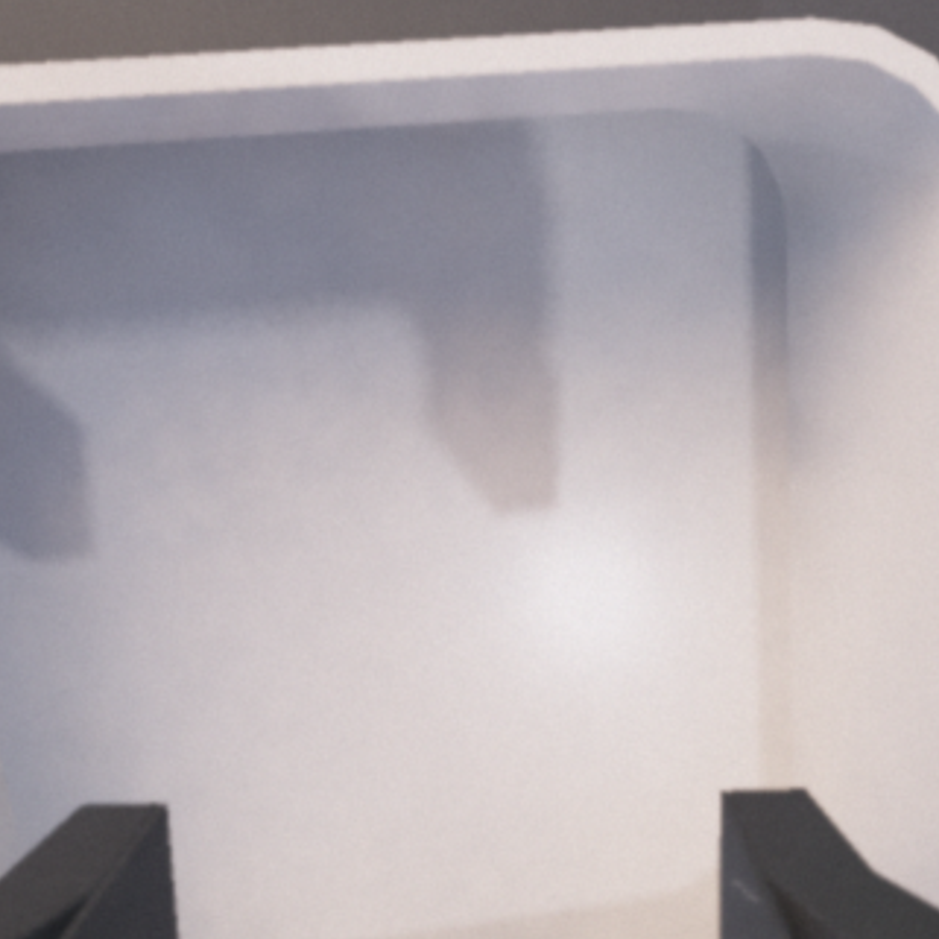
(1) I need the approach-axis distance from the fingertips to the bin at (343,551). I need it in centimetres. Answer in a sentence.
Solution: Counting only the direction the gripper points, the bin at (343,551) is ahead of the jaw tips by 7.4 centimetres.
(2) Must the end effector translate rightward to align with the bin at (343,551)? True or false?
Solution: false
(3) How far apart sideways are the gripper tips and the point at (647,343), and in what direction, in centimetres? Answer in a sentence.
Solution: The TCP must translate sideways to align with the point at (647,343), by 3.1 centimetres right.
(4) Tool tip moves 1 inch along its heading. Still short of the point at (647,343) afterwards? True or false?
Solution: true
